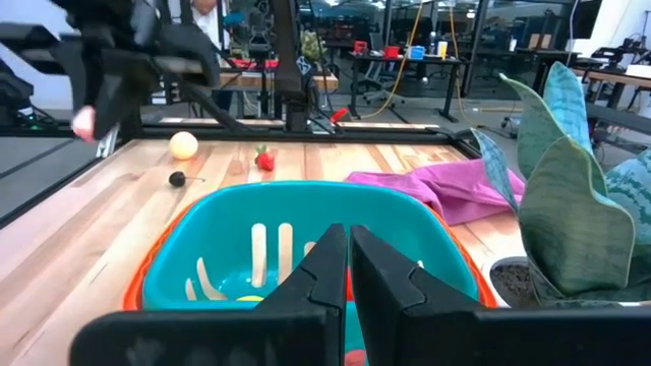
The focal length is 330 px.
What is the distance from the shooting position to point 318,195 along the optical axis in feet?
1.048

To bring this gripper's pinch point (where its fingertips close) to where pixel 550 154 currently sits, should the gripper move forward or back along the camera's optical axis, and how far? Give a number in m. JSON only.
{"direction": "forward", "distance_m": 0.029}

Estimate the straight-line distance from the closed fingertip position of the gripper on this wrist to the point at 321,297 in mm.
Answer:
48

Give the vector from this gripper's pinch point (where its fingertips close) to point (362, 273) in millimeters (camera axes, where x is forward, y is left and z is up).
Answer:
(-23, 0, -5)

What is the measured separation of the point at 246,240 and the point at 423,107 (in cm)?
456.0

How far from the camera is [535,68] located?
3685 millimetres

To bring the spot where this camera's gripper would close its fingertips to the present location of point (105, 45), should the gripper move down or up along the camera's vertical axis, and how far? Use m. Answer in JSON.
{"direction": "up", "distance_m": 0.141}

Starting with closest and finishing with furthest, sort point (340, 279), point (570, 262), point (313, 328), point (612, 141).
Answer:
point (313, 328), point (340, 279), point (570, 262), point (612, 141)

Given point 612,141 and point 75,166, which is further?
point 612,141

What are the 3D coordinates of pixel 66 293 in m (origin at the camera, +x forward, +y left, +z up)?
(0.312, 0.243, -0.105)

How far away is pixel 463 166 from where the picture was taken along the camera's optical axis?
572 mm

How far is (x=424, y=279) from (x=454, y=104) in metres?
4.987

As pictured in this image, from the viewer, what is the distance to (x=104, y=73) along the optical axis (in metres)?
0.304

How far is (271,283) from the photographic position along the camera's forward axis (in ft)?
1.090

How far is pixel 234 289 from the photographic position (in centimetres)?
32.4

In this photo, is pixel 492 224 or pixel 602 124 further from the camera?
pixel 602 124

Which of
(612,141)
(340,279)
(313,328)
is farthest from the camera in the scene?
(612,141)

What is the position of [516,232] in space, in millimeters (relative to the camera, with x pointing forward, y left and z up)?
(448, -262, -67)

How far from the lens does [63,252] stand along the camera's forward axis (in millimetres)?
366

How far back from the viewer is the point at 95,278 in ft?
1.090

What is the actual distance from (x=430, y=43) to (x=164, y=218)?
3943 mm

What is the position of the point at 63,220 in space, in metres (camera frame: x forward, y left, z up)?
(0.425, 0.335, -0.048)

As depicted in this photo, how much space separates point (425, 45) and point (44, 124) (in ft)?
12.723

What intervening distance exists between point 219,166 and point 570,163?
1.827ft

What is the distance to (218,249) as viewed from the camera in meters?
0.315

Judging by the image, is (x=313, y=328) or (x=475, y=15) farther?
(x=475, y=15)

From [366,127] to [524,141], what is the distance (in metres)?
0.664
